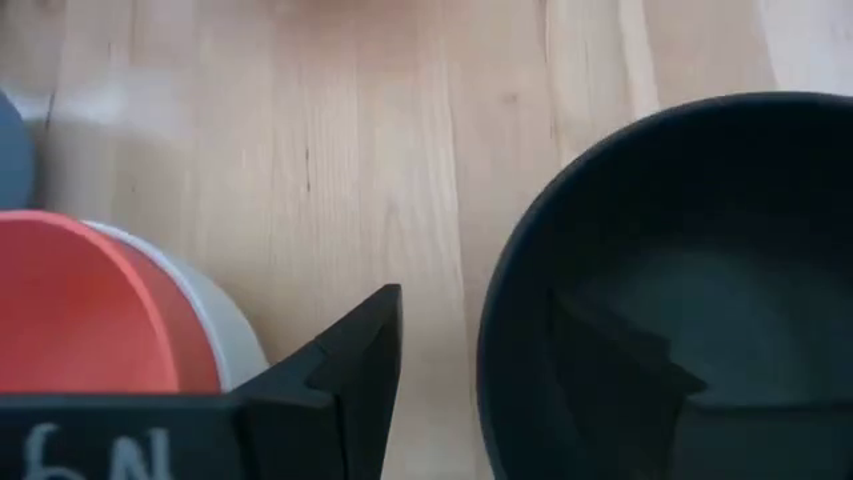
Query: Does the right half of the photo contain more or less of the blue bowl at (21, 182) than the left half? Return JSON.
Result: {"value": "less"}
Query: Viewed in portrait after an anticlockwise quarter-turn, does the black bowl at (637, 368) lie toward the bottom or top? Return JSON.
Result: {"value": "top"}
